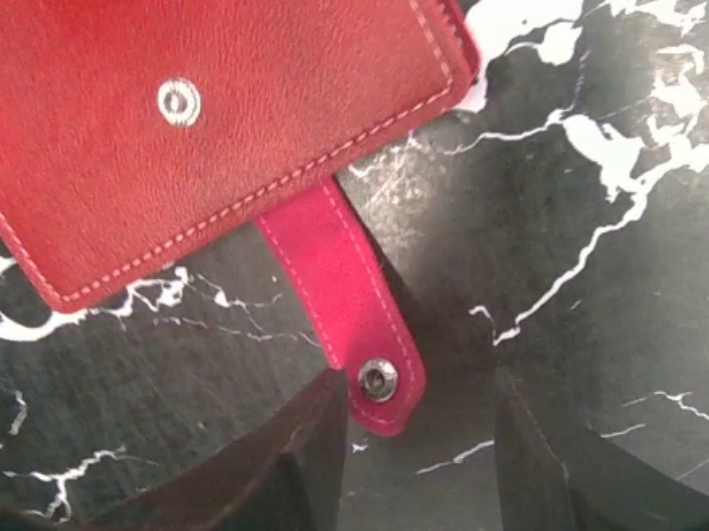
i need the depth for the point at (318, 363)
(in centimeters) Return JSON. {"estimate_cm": 16.8}
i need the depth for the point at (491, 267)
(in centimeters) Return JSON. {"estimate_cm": 15.1}
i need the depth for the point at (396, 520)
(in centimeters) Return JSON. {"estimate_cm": 17.3}
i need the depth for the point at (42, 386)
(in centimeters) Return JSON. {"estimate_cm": 19.4}
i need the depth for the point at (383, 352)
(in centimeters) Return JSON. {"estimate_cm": 15.5}
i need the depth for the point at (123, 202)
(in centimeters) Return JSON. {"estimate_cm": 14.8}
